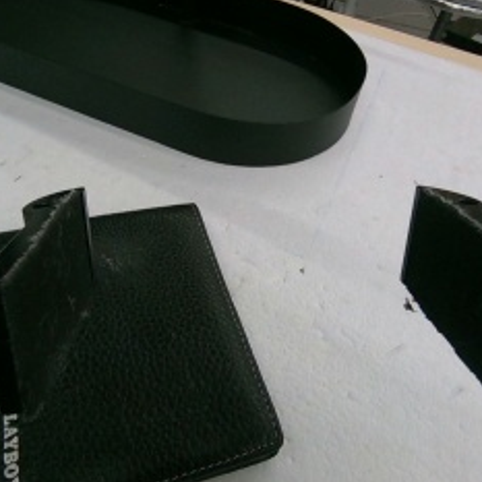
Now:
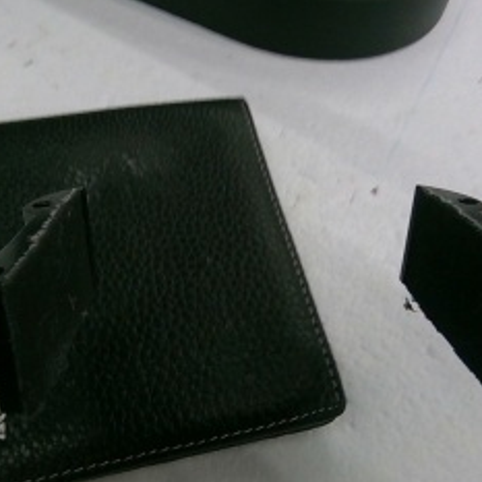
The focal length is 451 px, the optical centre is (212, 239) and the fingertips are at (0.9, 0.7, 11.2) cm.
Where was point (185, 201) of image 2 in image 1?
[153, 290]
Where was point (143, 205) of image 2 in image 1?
[120, 295]
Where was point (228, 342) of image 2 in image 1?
[192, 398]
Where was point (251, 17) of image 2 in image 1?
[198, 136]
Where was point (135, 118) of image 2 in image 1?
[110, 224]
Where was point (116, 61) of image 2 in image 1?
[91, 174]
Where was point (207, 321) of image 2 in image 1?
[175, 383]
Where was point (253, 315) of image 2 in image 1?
[210, 376]
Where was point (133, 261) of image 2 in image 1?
[114, 340]
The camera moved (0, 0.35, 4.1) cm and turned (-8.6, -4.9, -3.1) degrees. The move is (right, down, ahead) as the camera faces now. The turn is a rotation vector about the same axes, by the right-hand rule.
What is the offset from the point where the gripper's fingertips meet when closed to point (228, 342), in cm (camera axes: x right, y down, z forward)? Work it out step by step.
Same point in image 1: (192, 398)
Lens distortion: small
Corrected for the turn = (192, 398) rotated by (8.6, 4.9, 3.1) degrees = (224, 325)
Disparity in y = 325 − 342 = -17 px
Pixels from centre = 325 − 239 = 86 px
Depth = (focal length × move down − pixels from centre × move ahead) ÷ disparity = (451 × 0.35 − 86 × 4.1) ÷ (-17) = (157.85 − 352.6) ÷ (-17) = -194.75 ÷ (-17) = 11.5 cm
Right of the camera = (x − centre x) × depth ÷ focal length = (228 − 212) × 11.5 ÷ 451 = 0.4 cm
Down from the camera = (y − centre y) × depth ÷ focal length = (342 − 239) × 11.5 ÷ 451 = 2.6 cm
From the fingertips = (right, down, depth) − fingertips = (0.4, 2.6, 11.5) − (0.9, 0.7, 11.2) = (-0.5, 1.9, 0.3) cm
Between the fingers? no
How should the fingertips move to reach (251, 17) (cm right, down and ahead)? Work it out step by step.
Same point in image 1: (198, 136)
Lens distortion: small
Corrected for the turn = (198, 136) rotated by (8.6, 4.9, 3.1) degrees = (245, 62)
Disparity in y = 62 − 17 = 45 px
Pixels from centre = 62 − 239 = -177 px
Depth = (focal length × move down − pixels from centre × move ahead) ÷ disparity = (451 × 0.35 − (-177) × 4.1) ÷ 45 = (157.85 − (-725.7)) ÷ 45 = 883.55 ÷ 45 = 19.6 cm
Right of the camera = (x − centre x) × depth ÷ focal length = (251 − 212) × 19.6 ÷ 451 = 1.7 cm
Down from the camera = (y − centre y) × depth ÷ focal length = (17 − 239) × 19.6 ÷ 451 = -9.6 cm
From the fingertips = (right, down, depth) − fingertips = (1.7, -9.6, 19.6) − (0.9, 0.7, 11.2) = (0.8, -10.3, 8.4) cm
Between the fingers? no
